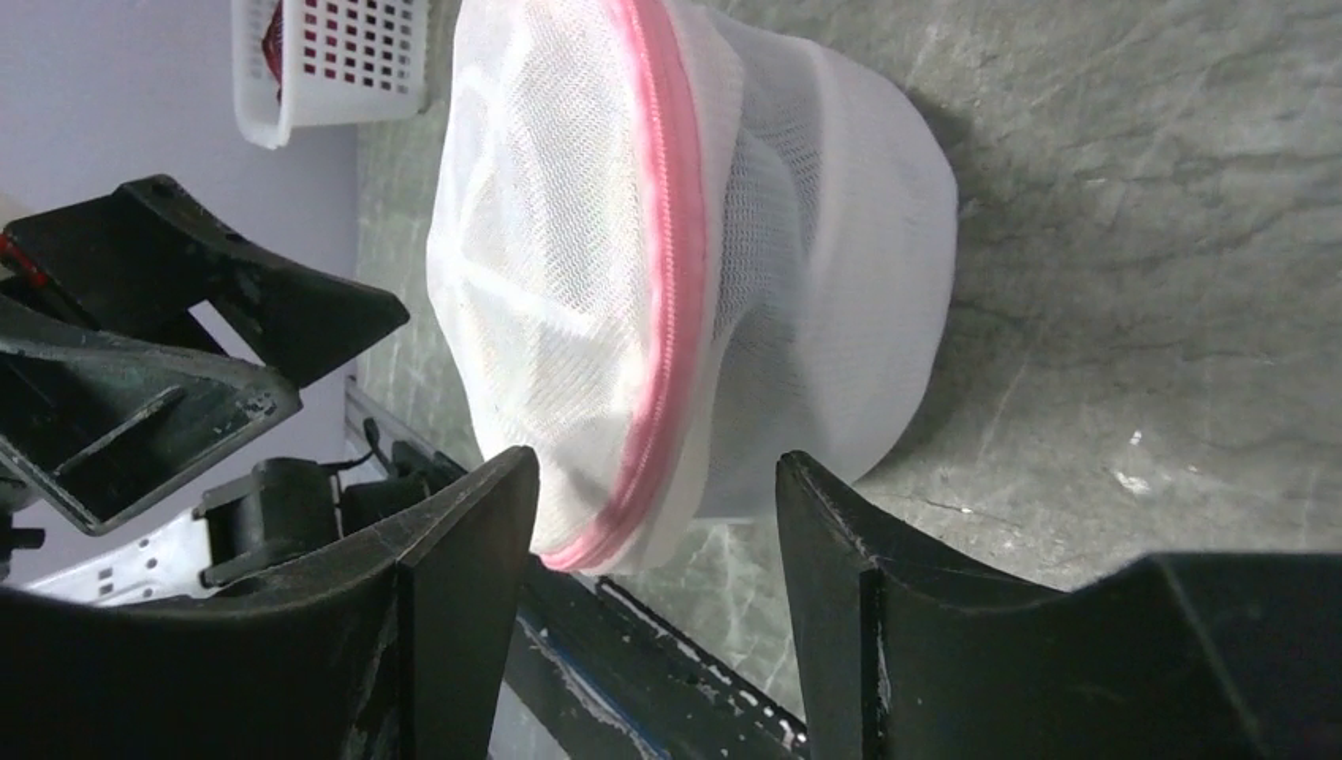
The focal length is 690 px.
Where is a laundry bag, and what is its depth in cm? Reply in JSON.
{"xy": [692, 233], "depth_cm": 12.1}
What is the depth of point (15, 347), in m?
0.195
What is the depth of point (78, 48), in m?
0.584
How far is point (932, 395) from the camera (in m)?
0.213
